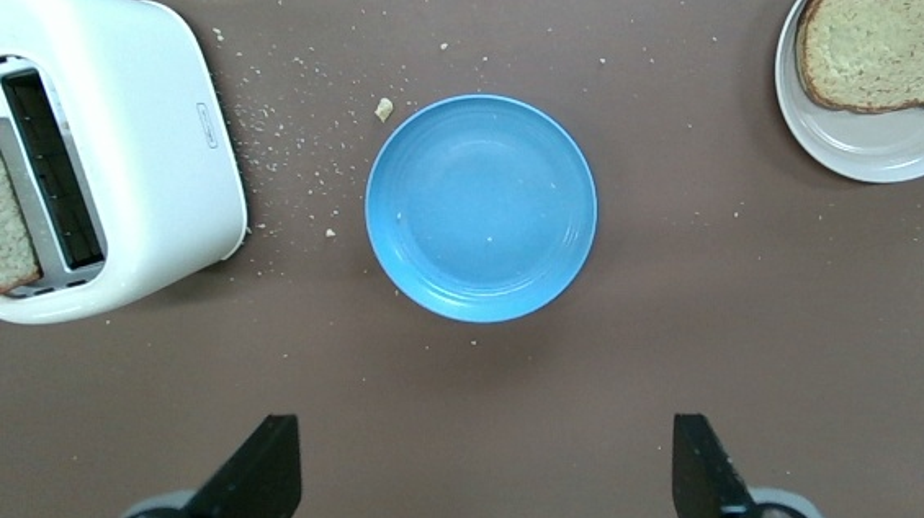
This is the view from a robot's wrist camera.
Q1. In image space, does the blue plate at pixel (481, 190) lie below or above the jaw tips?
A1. above

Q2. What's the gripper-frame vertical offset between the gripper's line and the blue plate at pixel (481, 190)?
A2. 2.6 centimeters up

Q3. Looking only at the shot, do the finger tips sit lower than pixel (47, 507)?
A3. no

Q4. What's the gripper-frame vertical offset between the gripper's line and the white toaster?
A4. 7.2 centimeters up

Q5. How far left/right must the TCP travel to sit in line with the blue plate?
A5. 3.2 centimeters to the left

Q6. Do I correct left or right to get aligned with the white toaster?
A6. left

